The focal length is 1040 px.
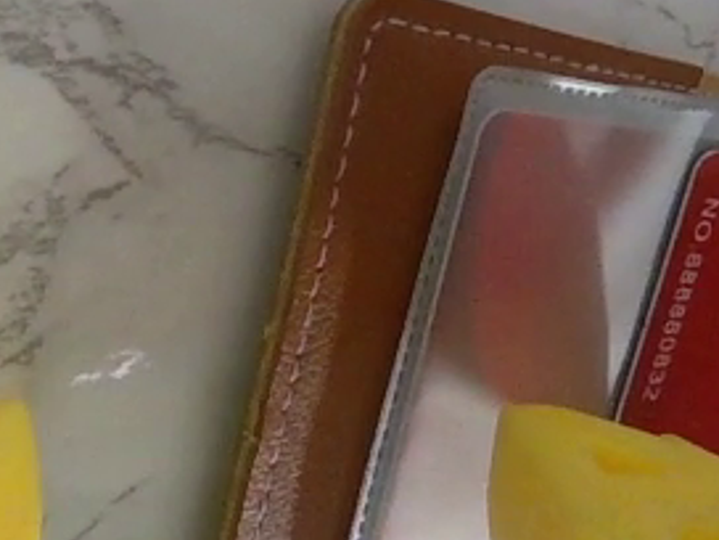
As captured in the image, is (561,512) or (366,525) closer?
(561,512)

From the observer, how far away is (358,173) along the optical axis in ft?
0.34

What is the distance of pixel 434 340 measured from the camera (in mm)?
116

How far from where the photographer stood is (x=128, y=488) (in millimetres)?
104

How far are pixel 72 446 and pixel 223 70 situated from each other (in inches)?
1.50

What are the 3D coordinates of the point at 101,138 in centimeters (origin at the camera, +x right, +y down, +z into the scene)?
(-2.3, -1.1, 8.9)

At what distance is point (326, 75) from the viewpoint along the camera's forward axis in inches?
3.91

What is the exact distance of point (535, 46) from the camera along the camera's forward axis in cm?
11.3

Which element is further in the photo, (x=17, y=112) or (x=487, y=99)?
(x=487, y=99)

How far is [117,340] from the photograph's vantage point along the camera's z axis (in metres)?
0.10

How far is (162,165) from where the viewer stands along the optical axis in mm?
93

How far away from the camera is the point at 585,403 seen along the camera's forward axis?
0.13 metres

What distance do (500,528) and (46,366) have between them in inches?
1.70

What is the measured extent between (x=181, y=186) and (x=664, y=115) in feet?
0.20

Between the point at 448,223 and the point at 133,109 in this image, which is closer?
the point at 133,109

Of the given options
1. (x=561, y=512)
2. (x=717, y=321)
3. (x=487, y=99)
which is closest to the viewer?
(x=561, y=512)

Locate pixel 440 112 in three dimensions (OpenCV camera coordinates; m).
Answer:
(0.008, -0.016, 0.106)

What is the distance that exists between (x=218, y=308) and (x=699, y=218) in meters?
0.06

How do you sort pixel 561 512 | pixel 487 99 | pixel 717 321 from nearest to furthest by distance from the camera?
pixel 561 512, pixel 487 99, pixel 717 321

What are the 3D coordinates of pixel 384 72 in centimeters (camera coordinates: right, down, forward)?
(0.2, -1.9, 10.0)

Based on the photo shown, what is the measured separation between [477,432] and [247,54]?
0.06 m

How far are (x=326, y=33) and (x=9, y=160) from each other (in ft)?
0.11

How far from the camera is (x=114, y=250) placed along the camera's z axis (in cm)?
9.4
